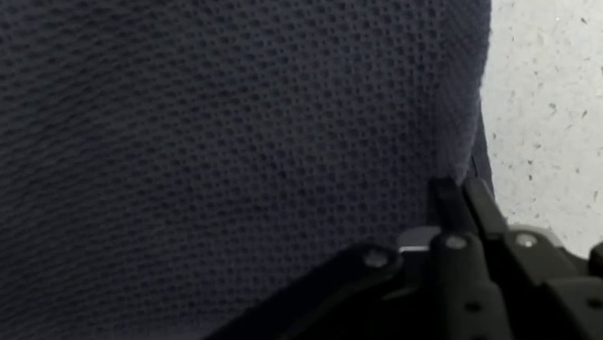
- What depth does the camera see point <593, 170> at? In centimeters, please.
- Approximately 23.5 cm.
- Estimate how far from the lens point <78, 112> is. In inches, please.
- Depth: 8.8 in.
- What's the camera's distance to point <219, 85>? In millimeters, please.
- 224 mm from the camera.
